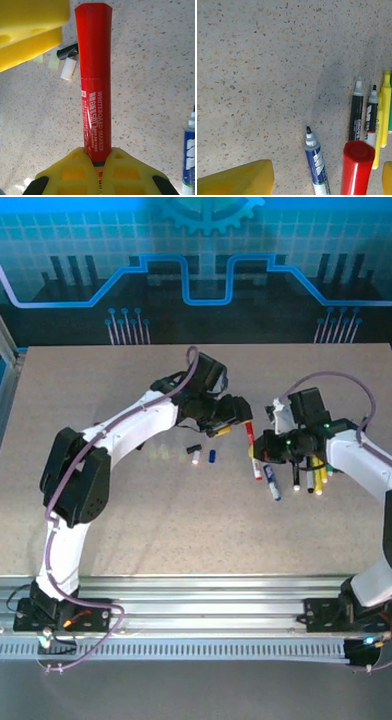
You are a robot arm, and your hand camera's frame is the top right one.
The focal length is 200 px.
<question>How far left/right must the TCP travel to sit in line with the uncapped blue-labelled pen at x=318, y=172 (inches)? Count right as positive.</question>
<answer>-0.4</answer>
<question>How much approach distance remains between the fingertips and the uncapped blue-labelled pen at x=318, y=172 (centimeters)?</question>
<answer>10.2</answer>
